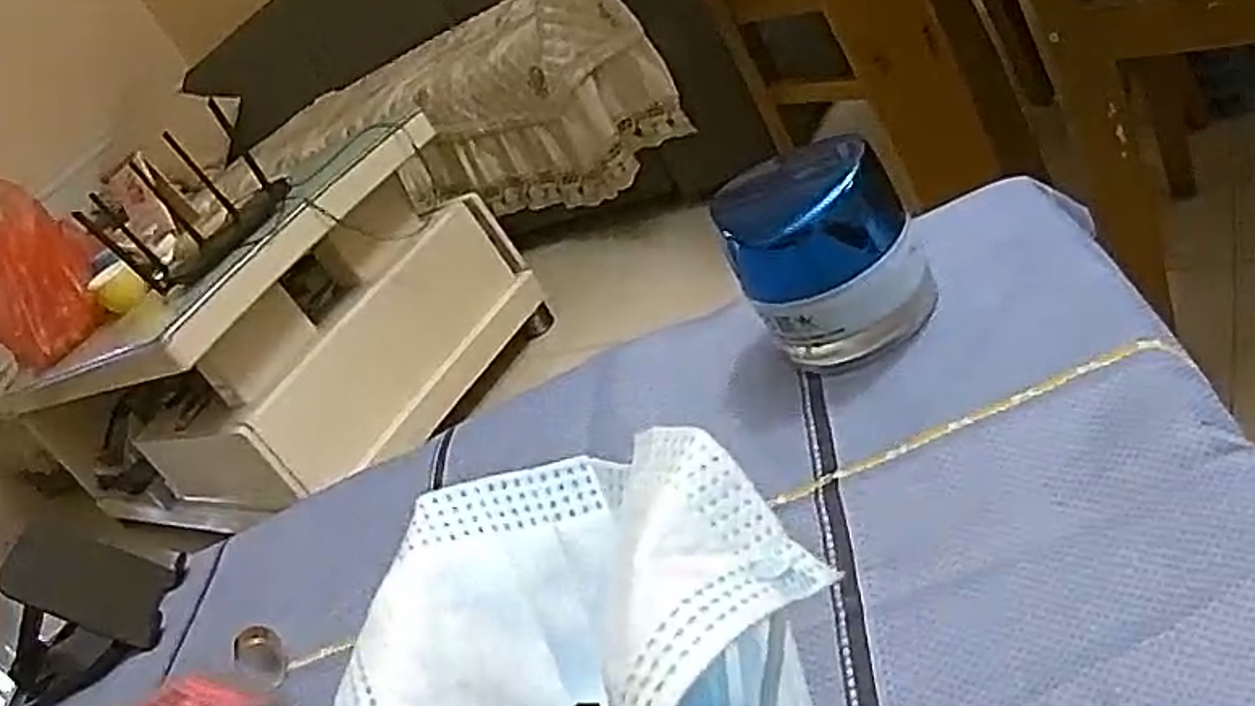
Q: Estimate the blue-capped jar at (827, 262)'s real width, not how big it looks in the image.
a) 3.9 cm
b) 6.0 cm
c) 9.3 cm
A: b)
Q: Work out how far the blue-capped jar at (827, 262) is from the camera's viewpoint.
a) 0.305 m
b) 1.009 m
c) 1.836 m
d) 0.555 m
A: a)
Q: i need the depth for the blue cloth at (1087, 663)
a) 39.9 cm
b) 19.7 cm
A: b)
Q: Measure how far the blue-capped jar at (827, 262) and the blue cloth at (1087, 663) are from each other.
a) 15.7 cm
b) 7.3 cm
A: a)
